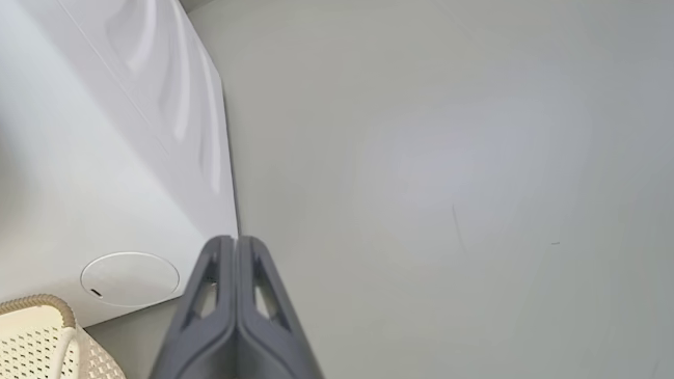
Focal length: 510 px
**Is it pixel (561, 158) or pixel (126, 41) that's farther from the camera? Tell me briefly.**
pixel (561, 158)

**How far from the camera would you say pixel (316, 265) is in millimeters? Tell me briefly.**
Looks like 544 mm.

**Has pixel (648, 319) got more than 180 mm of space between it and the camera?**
yes

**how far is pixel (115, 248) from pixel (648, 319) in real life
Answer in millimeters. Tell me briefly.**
Best guess: 439 mm.

